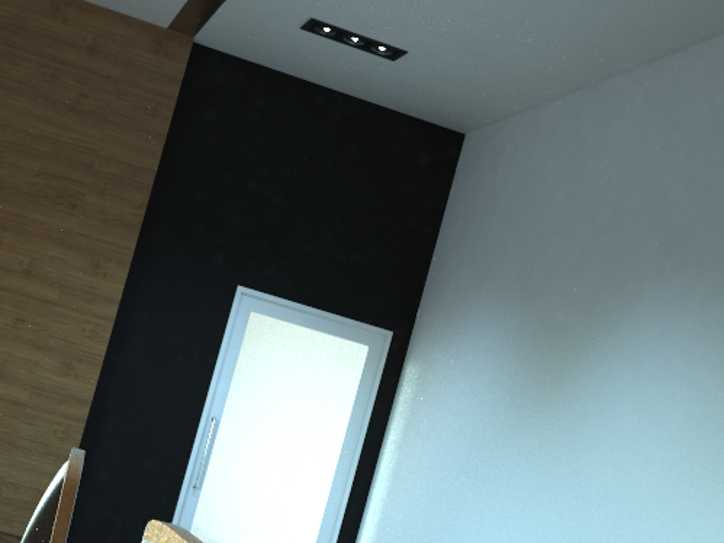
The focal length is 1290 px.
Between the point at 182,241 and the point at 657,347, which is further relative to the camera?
the point at 182,241

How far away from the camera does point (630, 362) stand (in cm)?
651

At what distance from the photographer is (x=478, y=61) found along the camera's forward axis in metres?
7.99

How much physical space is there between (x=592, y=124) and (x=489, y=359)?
1.53m

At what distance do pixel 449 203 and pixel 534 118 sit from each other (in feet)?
3.96

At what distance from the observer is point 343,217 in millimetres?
9327

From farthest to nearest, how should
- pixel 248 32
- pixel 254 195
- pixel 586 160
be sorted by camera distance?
pixel 254 195 > pixel 248 32 > pixel 586 160

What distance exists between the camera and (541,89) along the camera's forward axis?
26.9 feet

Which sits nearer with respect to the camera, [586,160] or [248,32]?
[586,160]

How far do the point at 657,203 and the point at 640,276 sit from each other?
383 millimetres

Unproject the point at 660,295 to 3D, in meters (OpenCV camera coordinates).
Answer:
(1.44, 0.12, 6.44)

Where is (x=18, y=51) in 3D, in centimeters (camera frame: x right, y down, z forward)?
(-231, -148, 855)

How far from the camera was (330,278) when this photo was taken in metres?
9.28

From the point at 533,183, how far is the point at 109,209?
281cm

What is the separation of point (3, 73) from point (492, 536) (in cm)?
439

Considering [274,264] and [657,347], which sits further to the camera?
[274,264]

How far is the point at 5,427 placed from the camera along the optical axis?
8386 mm

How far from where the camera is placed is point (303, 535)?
914 cm

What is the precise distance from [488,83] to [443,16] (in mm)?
1069

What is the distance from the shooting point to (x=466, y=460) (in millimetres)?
7914

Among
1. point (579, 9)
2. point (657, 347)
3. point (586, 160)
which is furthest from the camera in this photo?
point (586, 160)

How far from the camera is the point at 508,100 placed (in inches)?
339

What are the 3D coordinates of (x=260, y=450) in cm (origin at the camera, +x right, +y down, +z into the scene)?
(-72, 127, 907)
